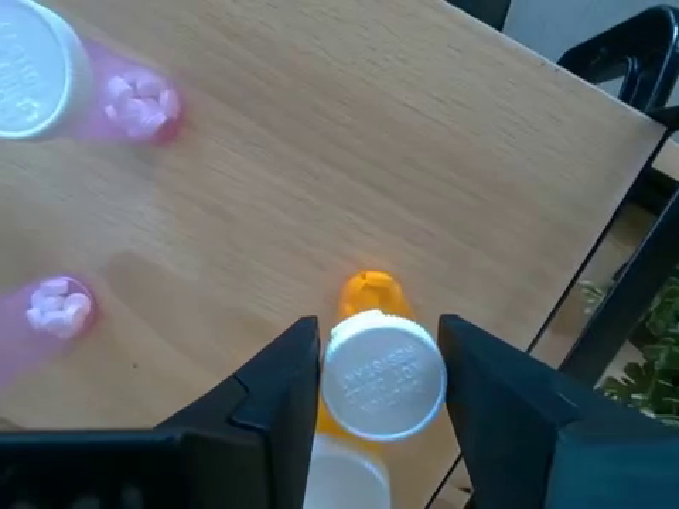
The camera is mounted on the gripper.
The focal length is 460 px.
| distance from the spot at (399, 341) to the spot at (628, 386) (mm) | 139 |
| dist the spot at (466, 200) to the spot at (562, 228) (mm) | 33 |
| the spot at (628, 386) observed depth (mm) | 179 |
